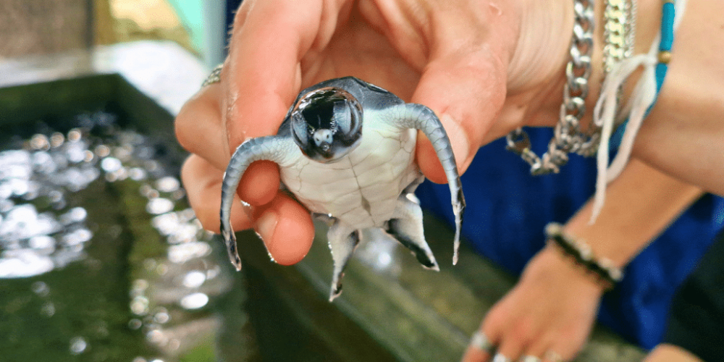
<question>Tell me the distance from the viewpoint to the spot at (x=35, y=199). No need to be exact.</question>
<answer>59 cm</answer>
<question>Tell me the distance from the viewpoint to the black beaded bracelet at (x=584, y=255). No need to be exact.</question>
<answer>43 cm</answer>
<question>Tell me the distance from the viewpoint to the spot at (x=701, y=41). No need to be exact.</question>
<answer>29 cm</answer>
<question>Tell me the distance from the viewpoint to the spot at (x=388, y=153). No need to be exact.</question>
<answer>27 cm</answer>
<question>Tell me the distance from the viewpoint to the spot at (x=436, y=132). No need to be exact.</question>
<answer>24 cm</answer>
